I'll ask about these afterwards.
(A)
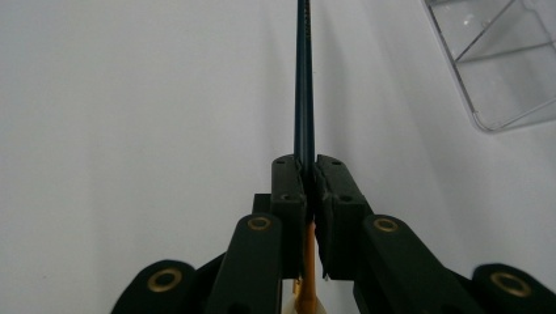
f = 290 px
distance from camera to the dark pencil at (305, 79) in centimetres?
9.7
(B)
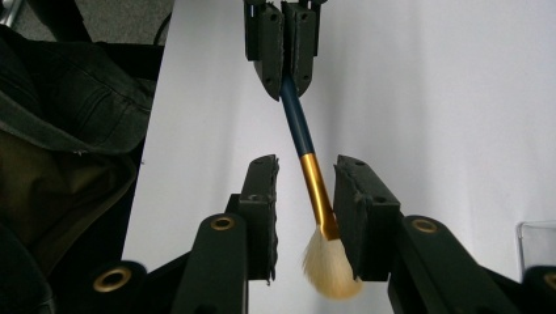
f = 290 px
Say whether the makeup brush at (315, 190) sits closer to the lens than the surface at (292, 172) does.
Yep.
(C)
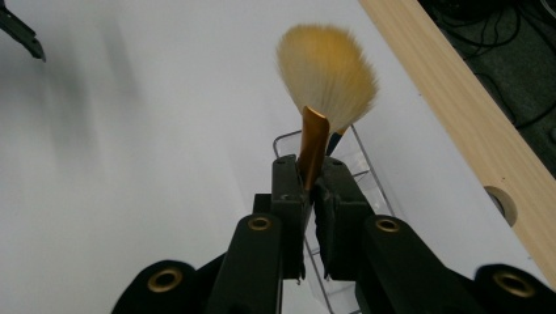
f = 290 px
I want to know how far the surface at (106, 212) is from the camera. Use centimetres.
28.9
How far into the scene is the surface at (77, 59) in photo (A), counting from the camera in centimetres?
17.7
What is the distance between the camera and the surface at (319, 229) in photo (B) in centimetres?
11.0
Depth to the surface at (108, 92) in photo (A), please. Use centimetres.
16.9
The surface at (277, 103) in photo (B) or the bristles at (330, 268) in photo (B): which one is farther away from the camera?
surface at (277, 103) in photo (B)
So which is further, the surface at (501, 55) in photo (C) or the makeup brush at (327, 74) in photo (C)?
surface at (501, 55) in photo (C)
